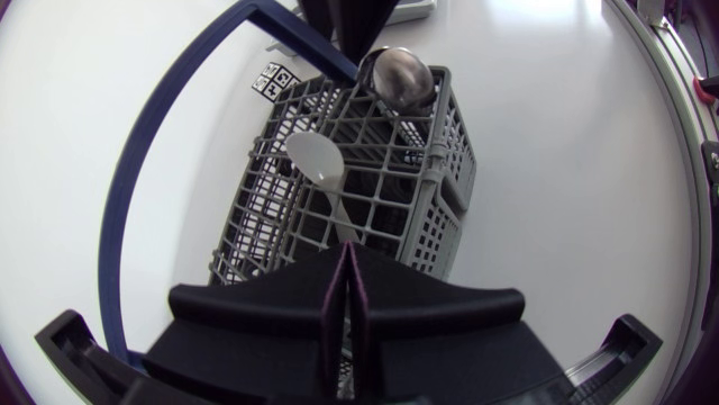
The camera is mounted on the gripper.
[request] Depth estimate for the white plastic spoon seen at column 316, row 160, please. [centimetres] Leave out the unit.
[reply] 13.8
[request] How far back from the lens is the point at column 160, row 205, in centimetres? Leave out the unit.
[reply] 51.1
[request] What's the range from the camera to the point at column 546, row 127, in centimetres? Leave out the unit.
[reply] 17.9
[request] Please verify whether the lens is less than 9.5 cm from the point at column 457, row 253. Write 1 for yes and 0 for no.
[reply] 0
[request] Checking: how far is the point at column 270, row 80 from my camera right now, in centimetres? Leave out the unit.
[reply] 37.8
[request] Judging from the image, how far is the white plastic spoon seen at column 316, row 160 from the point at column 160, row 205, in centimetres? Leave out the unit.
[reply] 59.3
